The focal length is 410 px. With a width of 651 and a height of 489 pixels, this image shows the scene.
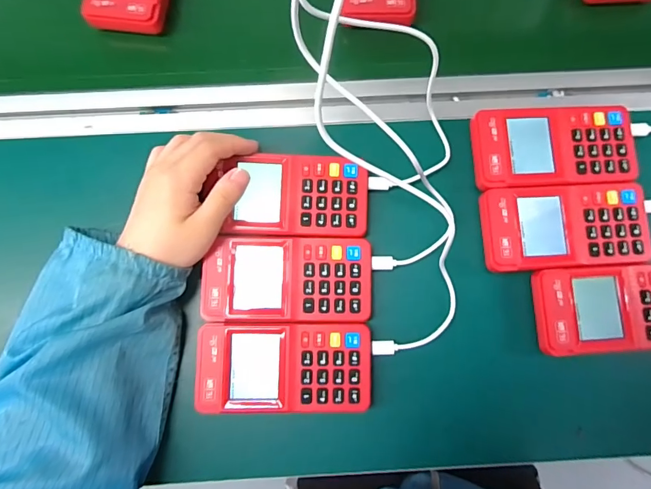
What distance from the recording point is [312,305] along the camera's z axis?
13.09 inches

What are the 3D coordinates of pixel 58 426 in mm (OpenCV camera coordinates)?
(-177, 121, 283)

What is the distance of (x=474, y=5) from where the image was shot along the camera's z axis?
0.962 m

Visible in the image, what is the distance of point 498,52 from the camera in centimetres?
99.0

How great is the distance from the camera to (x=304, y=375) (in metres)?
0.324

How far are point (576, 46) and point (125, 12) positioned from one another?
2.930 ft

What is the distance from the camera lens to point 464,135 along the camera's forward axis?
365mm

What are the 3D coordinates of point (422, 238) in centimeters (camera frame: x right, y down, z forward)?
(8.3, -0.5, 35.0)

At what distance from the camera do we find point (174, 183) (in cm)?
30.4

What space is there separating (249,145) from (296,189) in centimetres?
5.3

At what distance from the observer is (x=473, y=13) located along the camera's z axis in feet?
3.199

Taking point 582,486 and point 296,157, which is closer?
point 296,157

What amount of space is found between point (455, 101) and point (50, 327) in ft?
1.235

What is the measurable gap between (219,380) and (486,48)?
1012mm

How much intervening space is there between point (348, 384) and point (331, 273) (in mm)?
88

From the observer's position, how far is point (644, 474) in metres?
1.099

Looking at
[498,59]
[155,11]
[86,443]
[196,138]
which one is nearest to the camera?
[86,443]

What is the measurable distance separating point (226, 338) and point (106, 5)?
31.9cm

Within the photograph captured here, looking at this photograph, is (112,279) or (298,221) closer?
(112,279)

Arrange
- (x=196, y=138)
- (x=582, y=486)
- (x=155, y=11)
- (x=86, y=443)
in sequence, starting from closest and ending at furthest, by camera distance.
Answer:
1. (x=86, y=443)
2. (x=196, y=138)
3. (x=155, y=11)
4. (x=582, y=486)

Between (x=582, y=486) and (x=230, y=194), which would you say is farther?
(x=582, y=486)

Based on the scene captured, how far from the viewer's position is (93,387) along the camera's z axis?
0.298 m

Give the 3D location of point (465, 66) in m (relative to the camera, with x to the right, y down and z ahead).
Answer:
(0.360, -0.455, 1.055)
